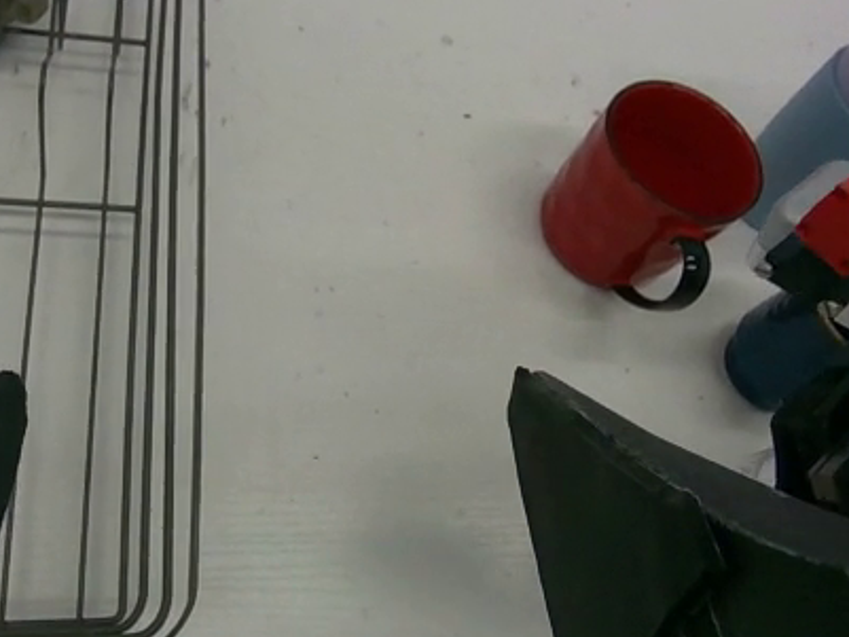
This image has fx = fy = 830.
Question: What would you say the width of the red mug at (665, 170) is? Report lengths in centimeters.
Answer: 8.3 centimeters

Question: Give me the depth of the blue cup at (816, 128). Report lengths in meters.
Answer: 0.453 meters

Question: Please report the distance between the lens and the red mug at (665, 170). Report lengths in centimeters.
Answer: 47.3 centimeters

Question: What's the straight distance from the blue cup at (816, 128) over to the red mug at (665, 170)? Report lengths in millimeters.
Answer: 81 millimeters

